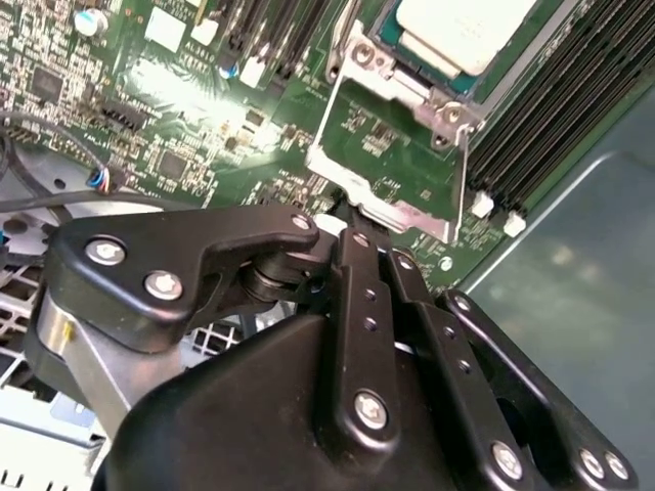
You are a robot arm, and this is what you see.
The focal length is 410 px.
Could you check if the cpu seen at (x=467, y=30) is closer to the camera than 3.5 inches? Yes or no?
no
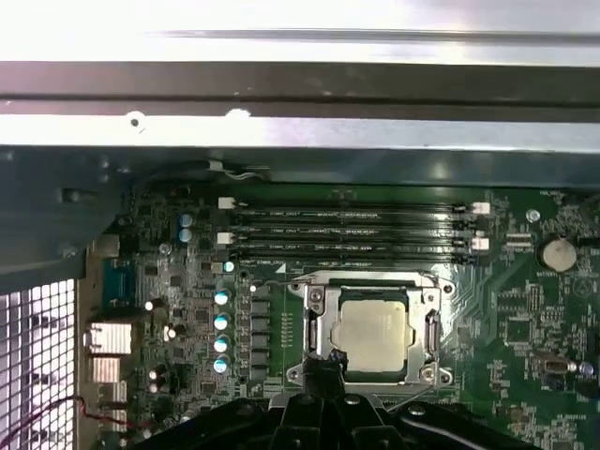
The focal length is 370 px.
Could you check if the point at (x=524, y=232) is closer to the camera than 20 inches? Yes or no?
yes
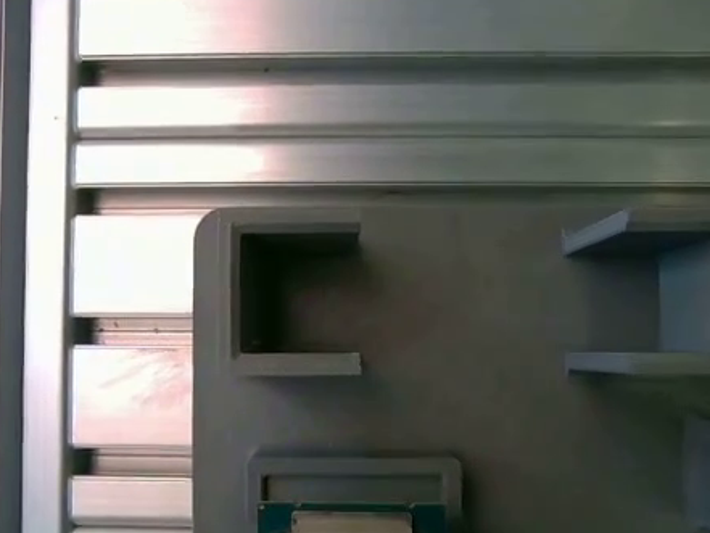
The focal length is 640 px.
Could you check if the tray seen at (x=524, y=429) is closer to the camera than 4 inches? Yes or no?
no
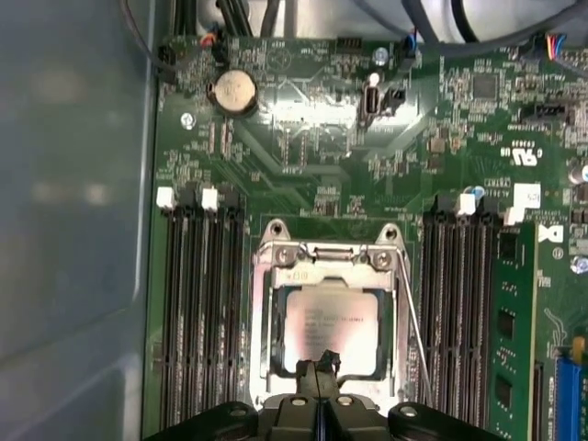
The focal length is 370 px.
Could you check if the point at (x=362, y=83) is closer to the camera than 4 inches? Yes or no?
no
